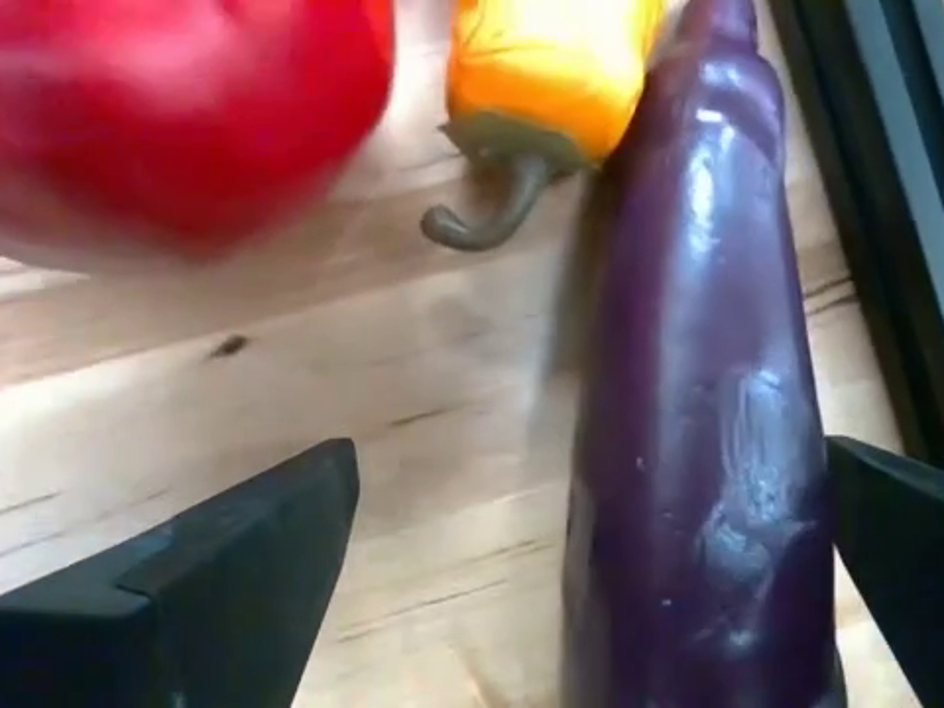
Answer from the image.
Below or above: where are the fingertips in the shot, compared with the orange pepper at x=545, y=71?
Below
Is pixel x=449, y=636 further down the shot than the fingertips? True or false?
True
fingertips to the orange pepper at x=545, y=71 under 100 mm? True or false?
True
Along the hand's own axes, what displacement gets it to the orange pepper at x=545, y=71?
9 mm to the left, 62 mm up, 8 mm forward
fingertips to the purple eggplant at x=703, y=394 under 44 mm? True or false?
True
